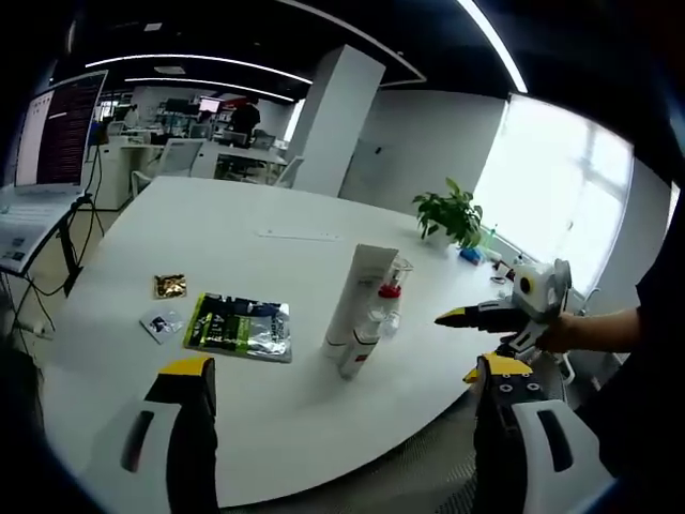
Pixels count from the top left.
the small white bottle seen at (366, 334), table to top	4.7 inches
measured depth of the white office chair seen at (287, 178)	80.3 inches
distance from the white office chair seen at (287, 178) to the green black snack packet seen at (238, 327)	78.0 inches
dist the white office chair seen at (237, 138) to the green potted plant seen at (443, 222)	133.6 inches
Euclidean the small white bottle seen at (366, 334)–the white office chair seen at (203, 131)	152.6 inches
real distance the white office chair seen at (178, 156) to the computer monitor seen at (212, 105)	148.5 inches
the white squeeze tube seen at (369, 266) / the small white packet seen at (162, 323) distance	12.4 inches
